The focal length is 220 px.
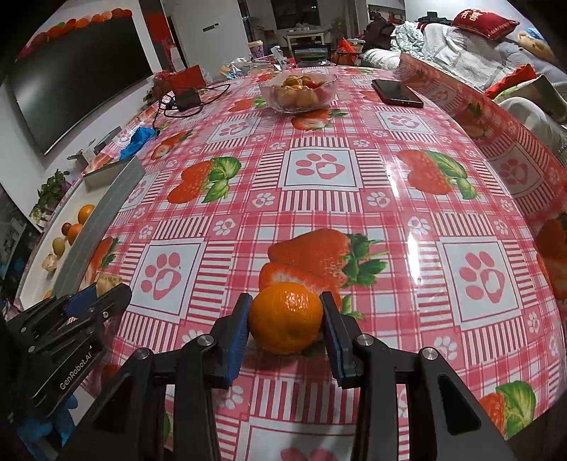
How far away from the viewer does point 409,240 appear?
14.1 centimetres

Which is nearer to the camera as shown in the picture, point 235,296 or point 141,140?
point 235,296

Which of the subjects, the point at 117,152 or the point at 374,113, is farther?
the point at 117,152

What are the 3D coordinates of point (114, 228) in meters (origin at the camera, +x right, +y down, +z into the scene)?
(-0.215, -0.018, 0.214)

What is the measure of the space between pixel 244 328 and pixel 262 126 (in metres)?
0.278

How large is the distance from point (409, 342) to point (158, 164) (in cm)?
37.0

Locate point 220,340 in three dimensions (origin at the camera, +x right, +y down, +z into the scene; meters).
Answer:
(-0.025, 0.038, 0.076)

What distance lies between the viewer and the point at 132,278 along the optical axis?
0.532 feet

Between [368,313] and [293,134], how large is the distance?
22.5cm

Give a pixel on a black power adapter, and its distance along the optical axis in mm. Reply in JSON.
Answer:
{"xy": [187, 99], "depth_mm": 437}

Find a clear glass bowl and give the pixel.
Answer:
(297,90)

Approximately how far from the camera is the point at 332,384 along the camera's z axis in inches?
3.86

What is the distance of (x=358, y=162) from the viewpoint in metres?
0.200

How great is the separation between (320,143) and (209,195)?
134 millimetres

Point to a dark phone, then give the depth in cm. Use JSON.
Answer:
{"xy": [396, 92], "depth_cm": 30.3}

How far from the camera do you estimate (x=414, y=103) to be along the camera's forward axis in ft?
0.897

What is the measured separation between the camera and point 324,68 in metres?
0.490

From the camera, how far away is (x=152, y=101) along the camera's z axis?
1.827 m

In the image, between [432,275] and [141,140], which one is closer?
[432,275]

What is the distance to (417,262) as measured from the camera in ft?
0.428
